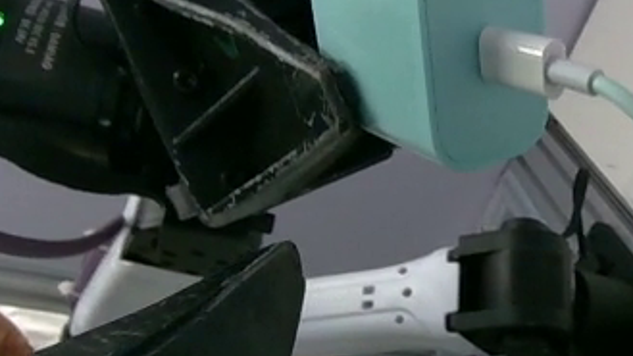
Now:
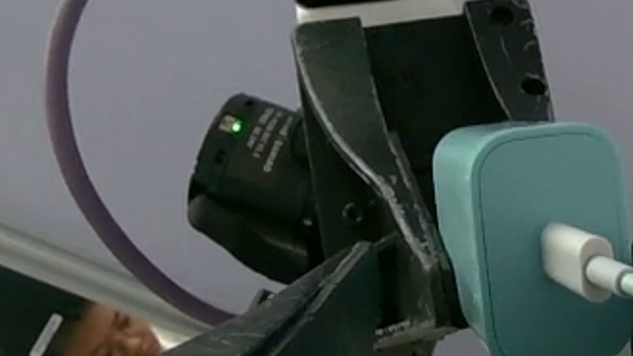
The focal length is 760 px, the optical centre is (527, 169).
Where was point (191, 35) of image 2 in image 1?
out of view
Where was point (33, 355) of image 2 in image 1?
out of view
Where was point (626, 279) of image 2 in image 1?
moved
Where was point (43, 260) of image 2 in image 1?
out of view
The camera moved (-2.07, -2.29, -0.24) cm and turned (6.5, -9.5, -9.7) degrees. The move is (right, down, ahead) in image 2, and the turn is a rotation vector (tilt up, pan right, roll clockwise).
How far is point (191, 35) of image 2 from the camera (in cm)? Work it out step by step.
In image 1: out of view, so can't triangulate
Depth ~ 65.5 cm
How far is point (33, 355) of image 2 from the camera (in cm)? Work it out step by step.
In image 1: out of view, so can't triangulate
Depth ~ 91.9 cm
